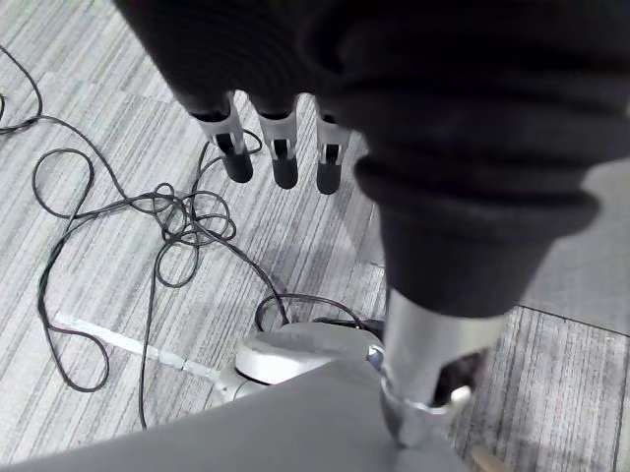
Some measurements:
As far as I can tell, pixel 204,150 is 58.7 centimeters from the camera.
Along the camera's viewing axis, pixel 562,439 is 41.7 centimeters out.
The camera is separated from pixel 159,442 by 8.7 centimeters.
From pixel 284,395 to pixel 204,150 it is 55.5 centimeters.
From the lens, pixel 284,395 is about 14.6 centimeters away.
Of pixel 9,86 and pixel 519,328, the camera is farther from pixel 9,86.
Pixel 367,294 lies at roughly 49.1 centimeters from the camera.
